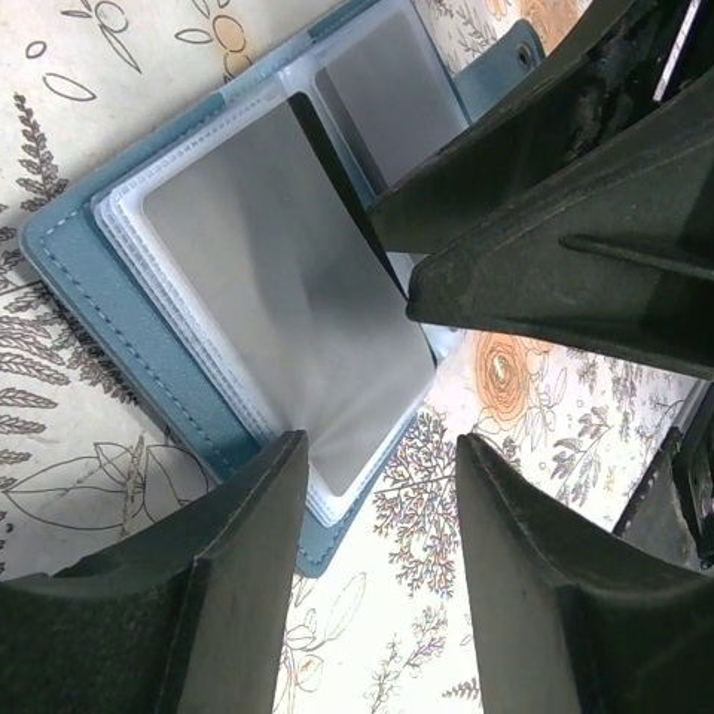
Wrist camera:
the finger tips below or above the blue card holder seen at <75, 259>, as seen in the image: below
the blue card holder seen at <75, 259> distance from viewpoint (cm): 11.4
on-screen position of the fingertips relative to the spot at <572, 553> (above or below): above
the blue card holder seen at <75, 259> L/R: left
